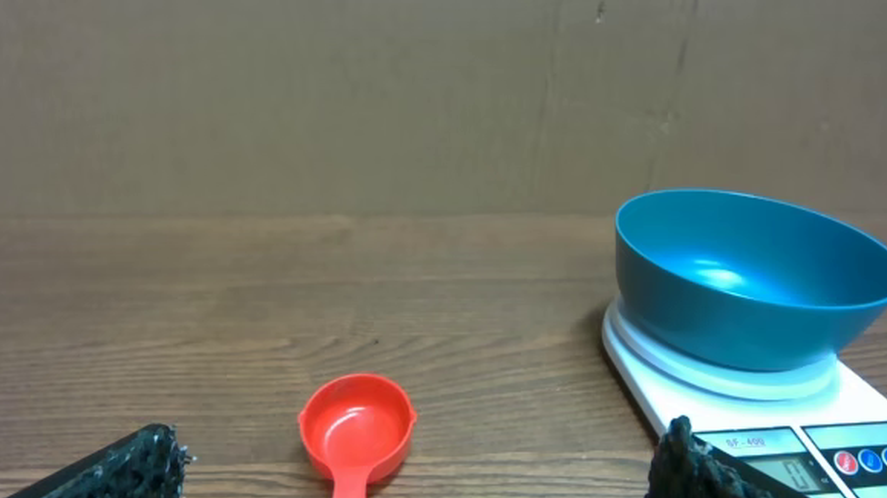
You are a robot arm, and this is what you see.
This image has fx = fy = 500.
Is the scale at pixel column 806, row 422 left or right of the gripper, and by how much, in millimetres? A rough figure will do. Return JSON. Use signs: + is right. Answer: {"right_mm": 229}
How far must I push the gripper forward so the fingertips line up with the bowl at pixel column 757, row 282, in millimetres? A rough figure will do. Return JSON. Answer: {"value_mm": 275}
Quick one: lateral offset from the jaws to the scoop at pixel column 356, row 419, in millimetres? A rough figure will do. Return JSON. Count right as positive. Answer: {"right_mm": -42}
Would moving the gripper 100mm in its pointing direction leave it still before the scoop at pixel column 356, row 419? Return JSON. Answer: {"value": true}
From the wrist camera, does the bowl at pixel column 757, row 282 show up left or right of the gripper? Return JSON. Answer: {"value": "right"}
